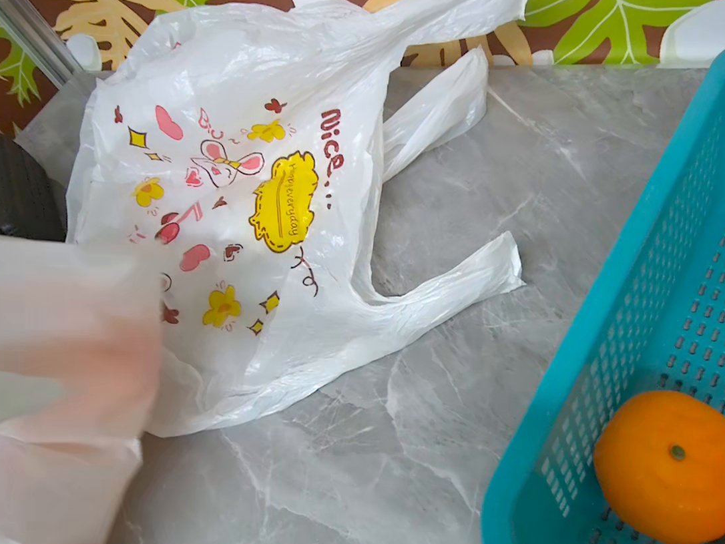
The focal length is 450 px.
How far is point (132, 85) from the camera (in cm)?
43.0
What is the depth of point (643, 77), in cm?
44.5
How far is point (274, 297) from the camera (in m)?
0.388
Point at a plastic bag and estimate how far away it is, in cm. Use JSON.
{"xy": [233, 171], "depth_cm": 43.7}
